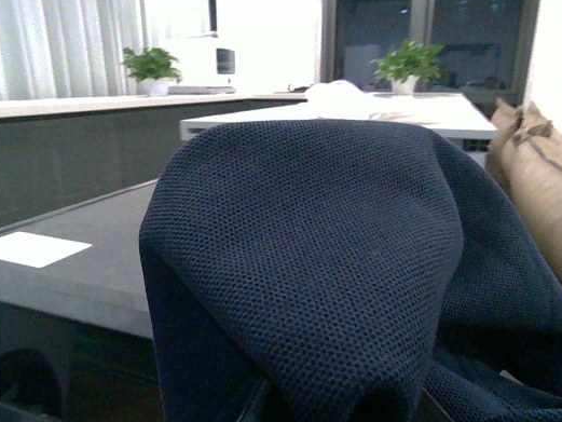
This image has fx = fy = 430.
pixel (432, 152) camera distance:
4.1 inches
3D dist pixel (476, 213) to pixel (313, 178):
2.0 inches
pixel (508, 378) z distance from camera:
4.5 inches
